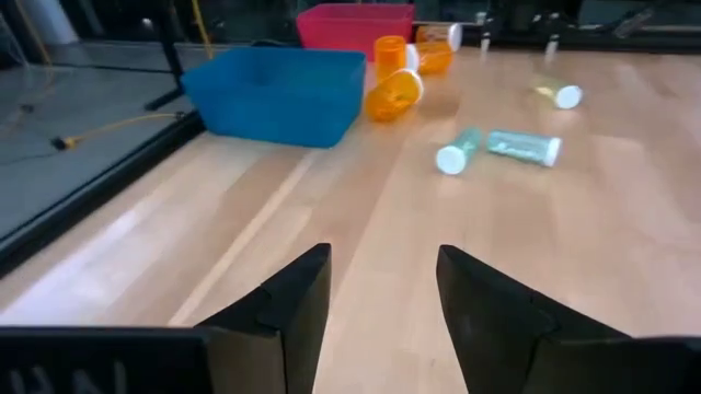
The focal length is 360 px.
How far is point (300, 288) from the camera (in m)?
0.07
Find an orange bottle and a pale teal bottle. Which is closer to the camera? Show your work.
Orange bottle: at (398, 92), depth ≈ 42.2 cm
Pale teal bottle: at (533, 148), depth ≈ 33.2 cm
Compare the depths: 33.2 < 42.2
Answer: pale teal bottle
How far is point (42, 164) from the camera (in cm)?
214.4
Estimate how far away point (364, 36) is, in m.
0.57
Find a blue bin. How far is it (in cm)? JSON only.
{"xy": [276, 94], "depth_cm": 35.1}
